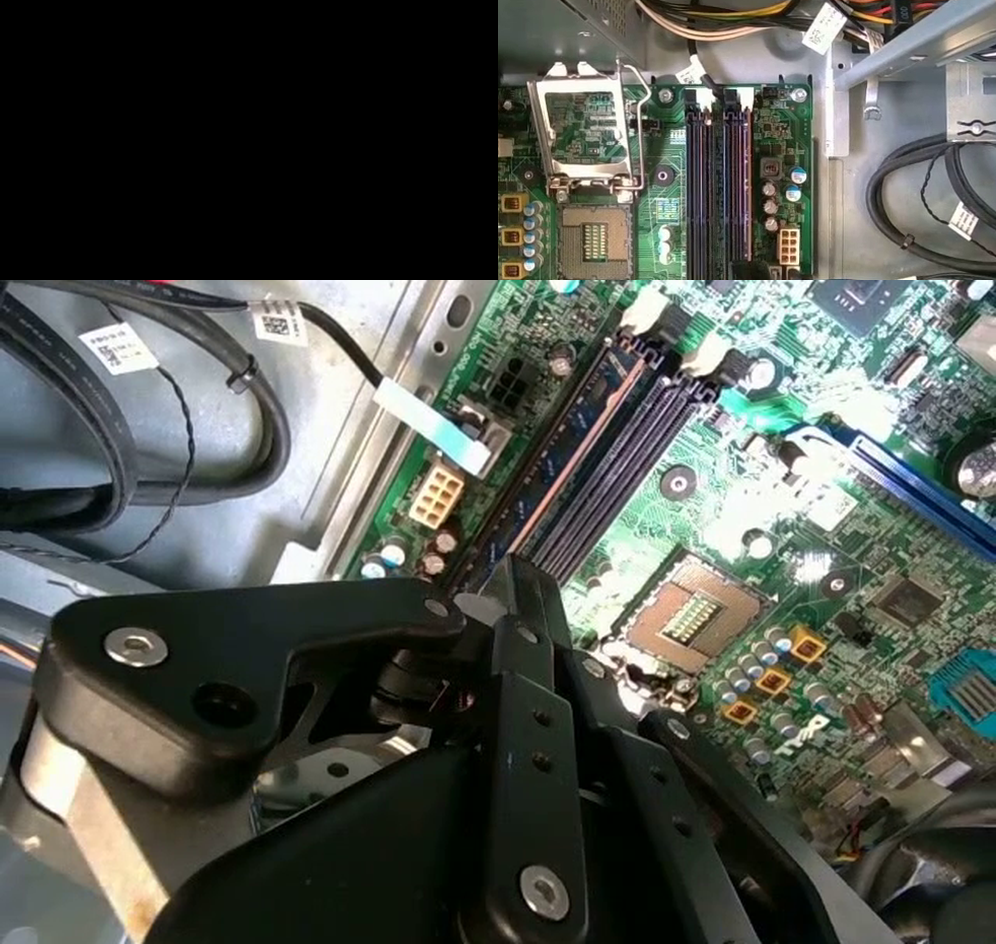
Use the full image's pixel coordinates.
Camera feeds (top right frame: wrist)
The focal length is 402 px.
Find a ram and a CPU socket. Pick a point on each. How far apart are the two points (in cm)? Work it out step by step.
Ram: pixel (743, 187), depth ≈ 21.0 cm
CPU socket: pixel (594, 238), depth ≈ 22.0 cm
Gap in the image plane ≈ 8.6 cm
Depth gap = 22.0 - 21.0 = 1.0 cm
Distance = √(gap in the image plane² + depth gap²) = √(8.6² + 1.0²) = 8.7 cm
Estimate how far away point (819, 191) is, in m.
0.227
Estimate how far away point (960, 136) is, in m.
0.172
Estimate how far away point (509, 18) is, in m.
0.133
